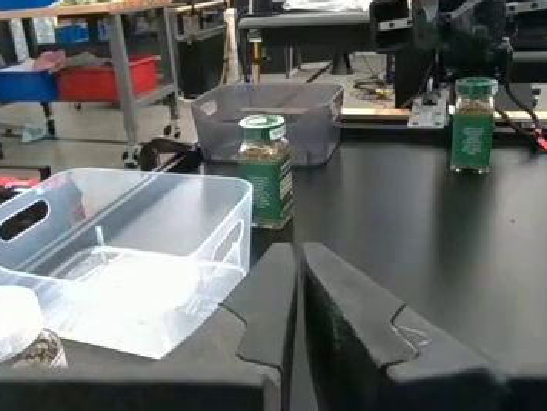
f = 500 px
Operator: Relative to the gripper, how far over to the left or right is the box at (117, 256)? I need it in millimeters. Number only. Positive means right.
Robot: -139
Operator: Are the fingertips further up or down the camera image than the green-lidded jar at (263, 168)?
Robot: down
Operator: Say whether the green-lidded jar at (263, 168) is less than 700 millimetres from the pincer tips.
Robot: yes
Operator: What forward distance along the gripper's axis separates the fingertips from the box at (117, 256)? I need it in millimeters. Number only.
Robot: 321
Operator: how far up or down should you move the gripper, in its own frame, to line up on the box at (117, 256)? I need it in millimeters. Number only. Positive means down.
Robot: 178
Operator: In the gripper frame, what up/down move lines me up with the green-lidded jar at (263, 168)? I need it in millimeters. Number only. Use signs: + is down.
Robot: 102
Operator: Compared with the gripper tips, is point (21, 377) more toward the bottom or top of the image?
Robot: bottom
